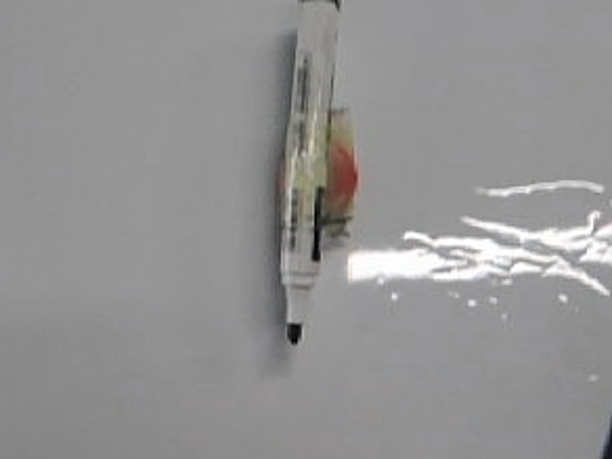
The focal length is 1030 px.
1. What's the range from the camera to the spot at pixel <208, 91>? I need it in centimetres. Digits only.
40
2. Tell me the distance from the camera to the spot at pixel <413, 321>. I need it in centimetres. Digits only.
40
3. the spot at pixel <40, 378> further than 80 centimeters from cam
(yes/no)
no
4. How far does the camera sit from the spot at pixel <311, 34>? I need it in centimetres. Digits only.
38
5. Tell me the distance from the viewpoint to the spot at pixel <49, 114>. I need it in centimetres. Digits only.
40
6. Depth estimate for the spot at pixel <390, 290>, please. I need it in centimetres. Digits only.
40
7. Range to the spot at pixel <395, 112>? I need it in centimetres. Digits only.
40
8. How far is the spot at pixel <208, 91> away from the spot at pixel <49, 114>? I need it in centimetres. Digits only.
6
